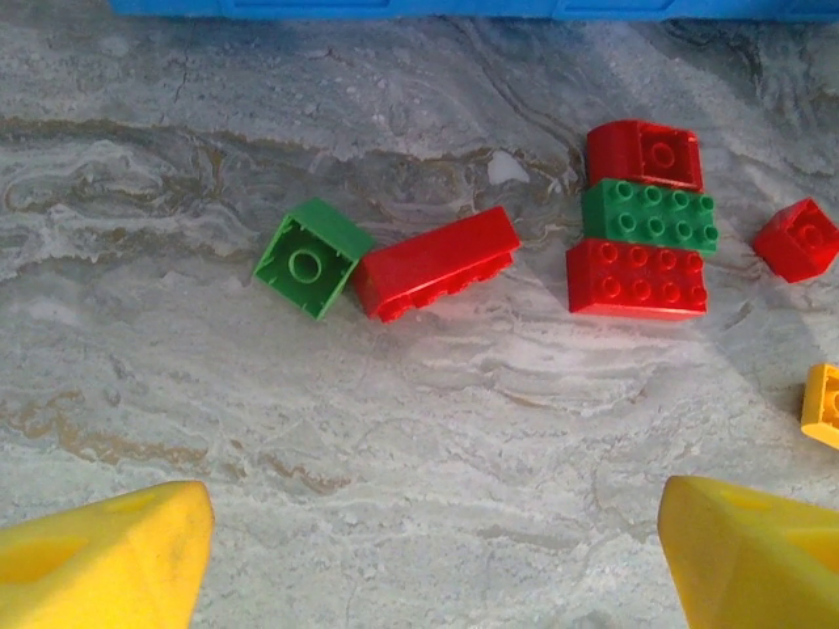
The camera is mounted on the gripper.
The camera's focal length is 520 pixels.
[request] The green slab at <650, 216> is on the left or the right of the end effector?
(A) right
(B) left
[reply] (A) right
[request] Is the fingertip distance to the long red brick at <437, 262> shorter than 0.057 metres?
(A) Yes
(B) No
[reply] (B) No
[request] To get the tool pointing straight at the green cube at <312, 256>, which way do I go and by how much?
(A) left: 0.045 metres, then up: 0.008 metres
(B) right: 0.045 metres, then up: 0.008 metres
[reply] (A) left: 0.045 metres, then up: 0.008 metres
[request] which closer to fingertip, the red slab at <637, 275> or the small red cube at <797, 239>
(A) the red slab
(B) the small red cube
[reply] (A) the red slab
